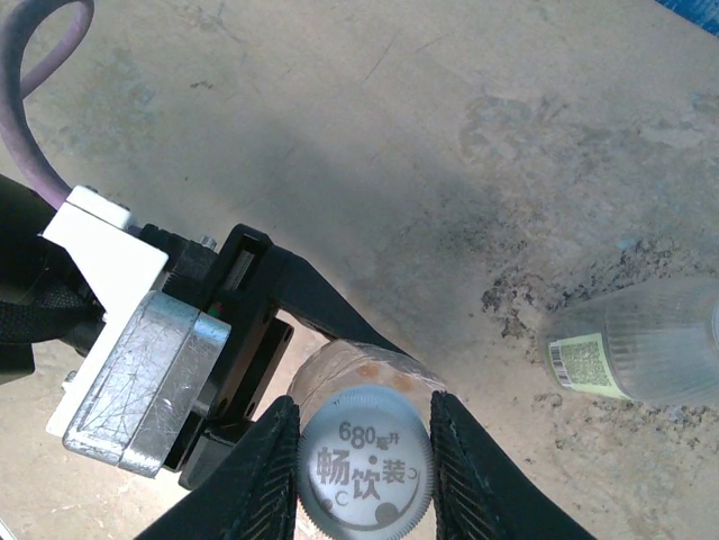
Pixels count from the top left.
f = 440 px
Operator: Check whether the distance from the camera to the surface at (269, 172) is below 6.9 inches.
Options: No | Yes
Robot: No
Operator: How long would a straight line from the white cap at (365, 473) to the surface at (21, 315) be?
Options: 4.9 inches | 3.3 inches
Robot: 4.9 inches
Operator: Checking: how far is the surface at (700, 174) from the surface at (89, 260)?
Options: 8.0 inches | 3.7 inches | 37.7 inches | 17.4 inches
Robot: 17.4 inches
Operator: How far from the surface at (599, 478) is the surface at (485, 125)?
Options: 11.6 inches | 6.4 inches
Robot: 11.6 inches
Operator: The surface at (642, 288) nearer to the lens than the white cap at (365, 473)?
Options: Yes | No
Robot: No
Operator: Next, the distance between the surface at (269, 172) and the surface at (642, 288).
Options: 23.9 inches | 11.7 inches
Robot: 11.7 inches
